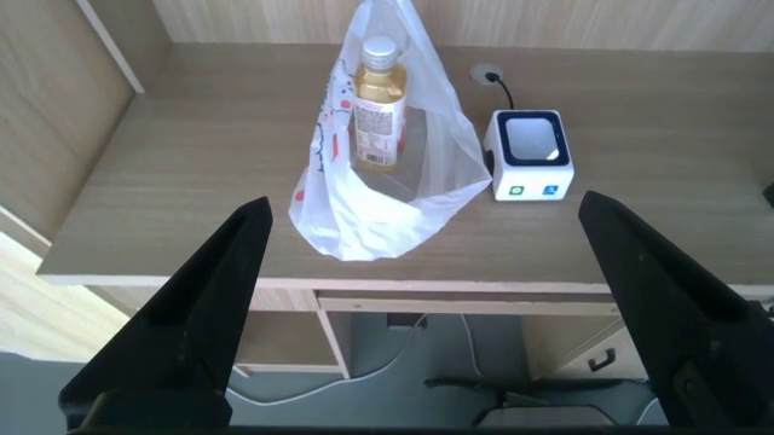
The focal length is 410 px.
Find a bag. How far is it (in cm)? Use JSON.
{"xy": [364, 222], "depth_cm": 42.5}
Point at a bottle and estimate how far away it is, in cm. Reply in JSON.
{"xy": [380, 77], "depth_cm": 45.3}
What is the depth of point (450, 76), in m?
0.688
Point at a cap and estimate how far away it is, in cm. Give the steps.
Location: (380, 47)
Endpoints: (362, 53), (398, 53)
Size in the image = 398 − 362 = 36 px
True size ≈ 3.9 cm
Depth = focal length × true size ÷ size in the image = 410 × 3.9 ÷ 36 = 44.4 cm
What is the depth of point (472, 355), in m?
1.140
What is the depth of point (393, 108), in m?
0.474
